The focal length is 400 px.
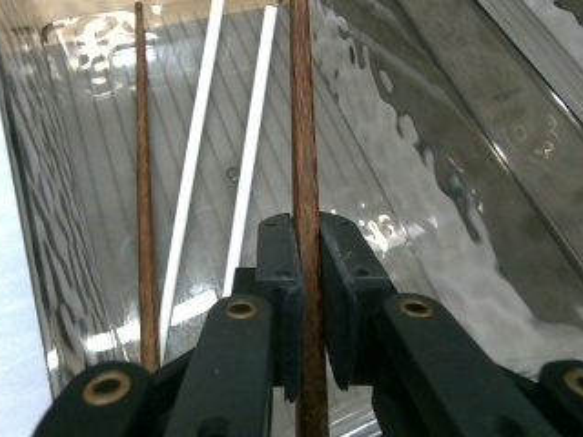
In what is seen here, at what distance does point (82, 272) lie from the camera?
14.7 centimetres

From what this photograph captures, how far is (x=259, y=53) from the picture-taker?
234 millimetres

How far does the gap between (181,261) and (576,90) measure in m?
0.28

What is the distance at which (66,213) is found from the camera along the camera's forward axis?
0.488ft

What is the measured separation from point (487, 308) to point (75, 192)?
0.21 meters

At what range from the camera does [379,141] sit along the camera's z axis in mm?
225

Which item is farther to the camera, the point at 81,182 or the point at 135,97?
the point at 135,97

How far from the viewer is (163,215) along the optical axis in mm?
187

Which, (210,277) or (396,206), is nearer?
(210,277)

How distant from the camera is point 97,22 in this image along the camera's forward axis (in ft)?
0.74

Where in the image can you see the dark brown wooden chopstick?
[305,137]

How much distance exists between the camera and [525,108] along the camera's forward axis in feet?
0.57

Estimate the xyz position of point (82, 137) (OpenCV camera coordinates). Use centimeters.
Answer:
(-10.6, -4.1, 19.5)

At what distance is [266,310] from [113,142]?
16.3 cm

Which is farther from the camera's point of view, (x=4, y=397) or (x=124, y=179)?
(x=124, y=179)

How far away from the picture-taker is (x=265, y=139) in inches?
8.45

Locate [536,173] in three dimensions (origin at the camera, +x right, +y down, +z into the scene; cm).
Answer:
(10.9, -2.0, 18.1)

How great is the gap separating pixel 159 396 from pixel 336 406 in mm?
124
